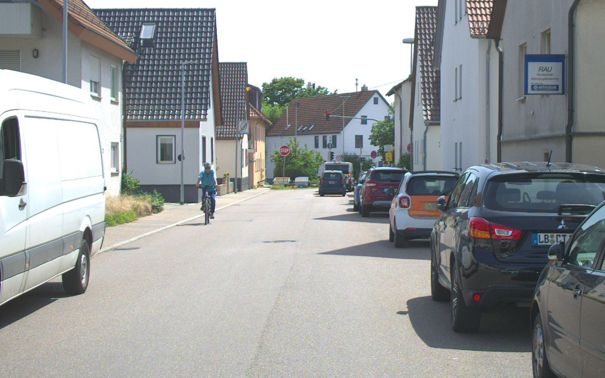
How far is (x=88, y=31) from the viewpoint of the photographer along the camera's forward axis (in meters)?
31.9

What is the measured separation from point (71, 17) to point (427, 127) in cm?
2901

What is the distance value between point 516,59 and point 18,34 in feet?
46.5

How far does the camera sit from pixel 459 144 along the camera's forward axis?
44.1 meters

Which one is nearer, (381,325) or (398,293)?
(381,325)

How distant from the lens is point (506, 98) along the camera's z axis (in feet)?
118

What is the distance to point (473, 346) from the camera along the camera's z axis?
9.95 m

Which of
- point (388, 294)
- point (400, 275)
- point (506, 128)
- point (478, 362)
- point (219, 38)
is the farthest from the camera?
point (219, 38)

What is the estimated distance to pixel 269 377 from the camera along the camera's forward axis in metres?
8.40

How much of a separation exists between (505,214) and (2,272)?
460 cm

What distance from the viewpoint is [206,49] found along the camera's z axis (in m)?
55.8

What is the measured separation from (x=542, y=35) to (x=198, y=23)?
32.7m

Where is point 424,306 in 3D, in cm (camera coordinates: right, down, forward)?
(139, 132, 1285)

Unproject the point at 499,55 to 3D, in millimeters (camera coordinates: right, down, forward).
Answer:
(6201, -4195, 35722)

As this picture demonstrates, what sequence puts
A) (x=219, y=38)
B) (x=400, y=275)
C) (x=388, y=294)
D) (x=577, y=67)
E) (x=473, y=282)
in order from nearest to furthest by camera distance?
1. (x=473, y=282)
2. (x=388, y=294)
3. (x=400, y=275)
4. (x=577, y=67)
5. (x=219, y=38)

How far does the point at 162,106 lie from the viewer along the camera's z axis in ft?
176

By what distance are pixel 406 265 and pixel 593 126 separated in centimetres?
543

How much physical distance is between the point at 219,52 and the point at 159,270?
38.8 meters

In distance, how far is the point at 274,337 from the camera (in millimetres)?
10339

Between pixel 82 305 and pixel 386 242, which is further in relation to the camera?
pixel 386 242

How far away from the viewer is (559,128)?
24150 mm

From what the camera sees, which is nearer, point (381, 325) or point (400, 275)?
point (381, 325)

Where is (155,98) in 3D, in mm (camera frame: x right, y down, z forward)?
(-7016, -4292, 54055)
